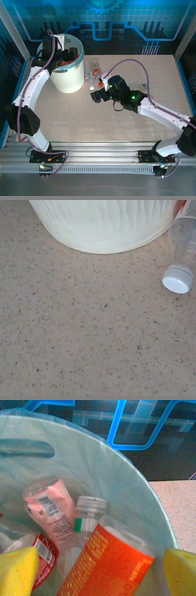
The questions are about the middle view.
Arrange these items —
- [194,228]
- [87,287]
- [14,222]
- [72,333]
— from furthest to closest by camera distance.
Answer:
1. [14,222]
2. [87,287]
3. [72,333]
4. [194,228]

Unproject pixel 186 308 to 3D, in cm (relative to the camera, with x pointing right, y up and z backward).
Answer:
(10.3, -1.1, -34.6)

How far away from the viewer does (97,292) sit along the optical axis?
374 millimetres

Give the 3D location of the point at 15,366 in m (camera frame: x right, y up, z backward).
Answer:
(-0.092, -0.076, -0.351)

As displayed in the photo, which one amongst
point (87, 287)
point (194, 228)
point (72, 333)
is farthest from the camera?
point (87, 287)

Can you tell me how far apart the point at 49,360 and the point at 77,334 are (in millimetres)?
42

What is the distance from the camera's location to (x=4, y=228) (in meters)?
0.45

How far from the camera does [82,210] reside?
1.038 ft

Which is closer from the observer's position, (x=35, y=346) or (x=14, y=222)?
(x=35, y=346)

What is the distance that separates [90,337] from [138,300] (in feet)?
0.24

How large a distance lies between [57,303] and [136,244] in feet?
0.41

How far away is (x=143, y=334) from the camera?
0.34 m

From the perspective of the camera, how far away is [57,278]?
39.3 cm

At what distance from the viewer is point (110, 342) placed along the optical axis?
344 millimetres

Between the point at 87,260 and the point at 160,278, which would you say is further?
the point at 87,260

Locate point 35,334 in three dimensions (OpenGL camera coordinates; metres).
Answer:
(-0.073, -0.042, -0.364)

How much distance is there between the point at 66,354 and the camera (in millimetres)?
346

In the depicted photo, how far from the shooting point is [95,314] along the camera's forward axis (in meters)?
0.36

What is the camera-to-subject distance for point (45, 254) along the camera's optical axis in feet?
1.36

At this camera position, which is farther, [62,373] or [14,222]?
[14,222]

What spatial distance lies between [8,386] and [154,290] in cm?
19.7

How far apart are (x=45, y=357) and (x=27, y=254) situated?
148 mm
